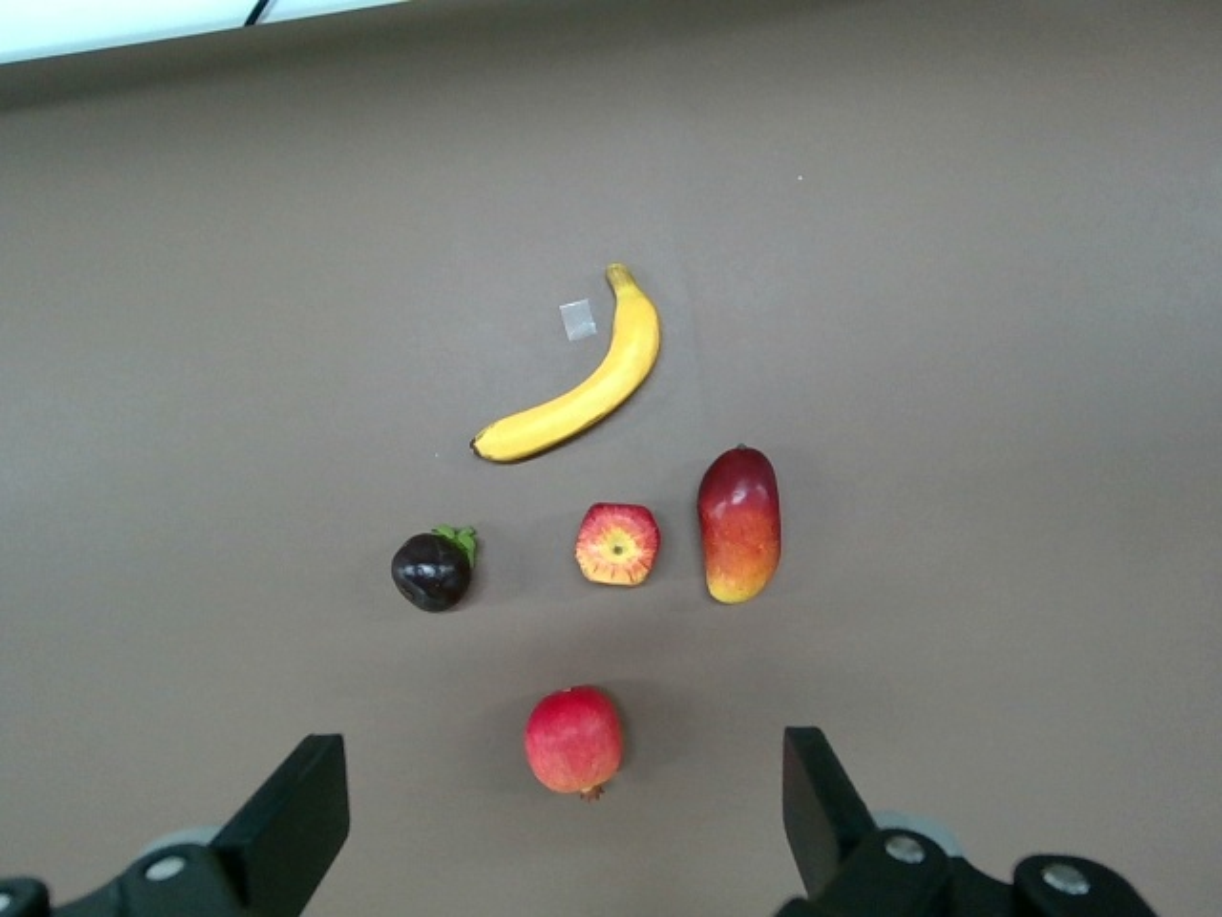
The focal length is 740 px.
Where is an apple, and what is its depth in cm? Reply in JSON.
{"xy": [617, 547], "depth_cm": 55.7}
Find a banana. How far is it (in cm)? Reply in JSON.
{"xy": [585, 384], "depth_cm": 57.9}
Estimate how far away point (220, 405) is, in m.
0.61
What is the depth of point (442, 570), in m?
0.56
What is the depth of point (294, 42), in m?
0.60
